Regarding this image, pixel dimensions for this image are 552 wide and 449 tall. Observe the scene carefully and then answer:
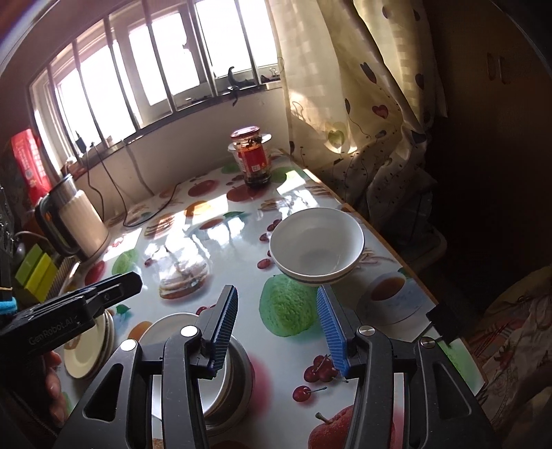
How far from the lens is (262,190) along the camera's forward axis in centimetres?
47.0

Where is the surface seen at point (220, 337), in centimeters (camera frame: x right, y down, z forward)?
(-2.3, 4.3, 7.9)

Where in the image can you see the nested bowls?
[221, 373]

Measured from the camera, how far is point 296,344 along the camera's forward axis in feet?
0.692

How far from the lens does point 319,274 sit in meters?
0.270

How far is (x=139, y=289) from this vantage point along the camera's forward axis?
14.7 cm

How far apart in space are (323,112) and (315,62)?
14.0 centimetres

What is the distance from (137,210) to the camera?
577 millimetres

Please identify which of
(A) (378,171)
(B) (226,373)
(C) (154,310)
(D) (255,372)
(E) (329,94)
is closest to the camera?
(B) (226,373)

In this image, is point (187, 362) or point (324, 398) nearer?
point (187, 362)

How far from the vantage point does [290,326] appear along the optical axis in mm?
229

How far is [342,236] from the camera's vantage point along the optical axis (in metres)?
0.257

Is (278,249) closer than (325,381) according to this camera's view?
No

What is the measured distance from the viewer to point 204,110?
1.810ft

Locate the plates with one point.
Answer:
(88,349)

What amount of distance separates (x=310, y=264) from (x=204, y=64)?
646 mm

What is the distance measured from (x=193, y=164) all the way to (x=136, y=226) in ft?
0.914

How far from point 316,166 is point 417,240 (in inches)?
16.67

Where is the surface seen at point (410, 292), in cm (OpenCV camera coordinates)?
(16.7, 7.1, 21.8)
